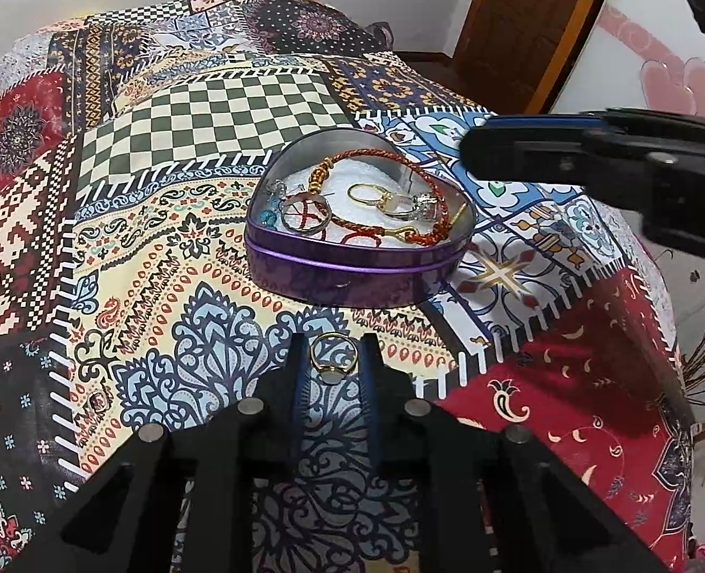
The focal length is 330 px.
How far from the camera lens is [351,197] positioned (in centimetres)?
15.0

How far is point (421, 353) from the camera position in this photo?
0.128 m

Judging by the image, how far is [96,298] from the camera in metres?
0.125

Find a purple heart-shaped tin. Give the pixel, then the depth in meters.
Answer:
[336, 268], 0.121 meters

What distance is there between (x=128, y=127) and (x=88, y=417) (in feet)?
0.596

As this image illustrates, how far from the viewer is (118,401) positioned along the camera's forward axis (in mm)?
105

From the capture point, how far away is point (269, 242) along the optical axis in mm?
116

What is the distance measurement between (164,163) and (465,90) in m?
2.061

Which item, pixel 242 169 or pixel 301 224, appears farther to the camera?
pixel 242 169

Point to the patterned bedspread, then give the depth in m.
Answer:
(207, 132), 0.189 m

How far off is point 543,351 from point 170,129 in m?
0.251

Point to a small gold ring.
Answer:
(333,354)

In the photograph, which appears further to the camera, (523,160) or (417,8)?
(417,8)

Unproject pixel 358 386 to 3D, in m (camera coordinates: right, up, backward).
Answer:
(0.002, -0.038, -0.120)

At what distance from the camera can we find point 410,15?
139.7 cm

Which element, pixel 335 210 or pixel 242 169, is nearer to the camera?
pixel 335 210

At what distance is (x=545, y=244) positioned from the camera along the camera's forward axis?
0.170 meters

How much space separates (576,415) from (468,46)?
2.212m

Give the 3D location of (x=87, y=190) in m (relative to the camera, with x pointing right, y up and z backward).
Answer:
(-0.161, 0.056, -0.146)

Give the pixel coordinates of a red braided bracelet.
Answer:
[389, 158]

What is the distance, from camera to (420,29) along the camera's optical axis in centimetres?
151.5
